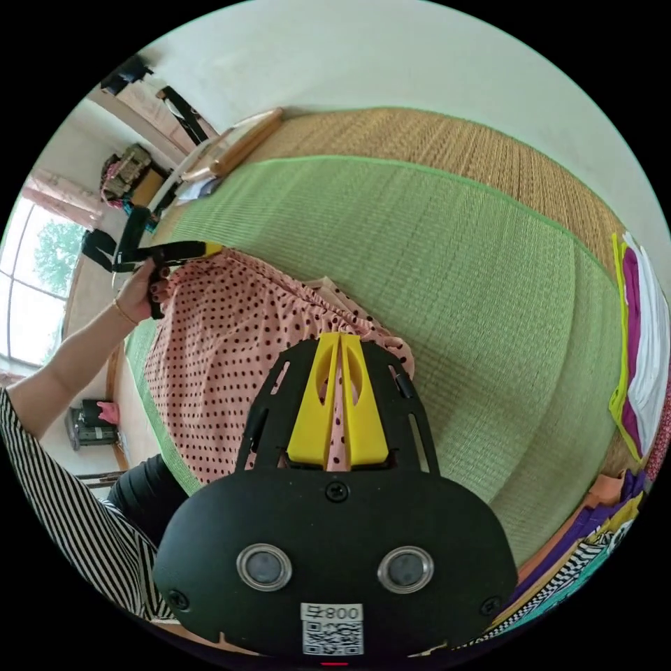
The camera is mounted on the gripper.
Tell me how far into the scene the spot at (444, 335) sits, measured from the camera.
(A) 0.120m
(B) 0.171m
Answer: (B) 0.171m
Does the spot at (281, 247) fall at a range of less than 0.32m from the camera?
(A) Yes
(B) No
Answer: (A) Yes
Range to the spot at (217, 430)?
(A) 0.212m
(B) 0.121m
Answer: (A) 0.212m
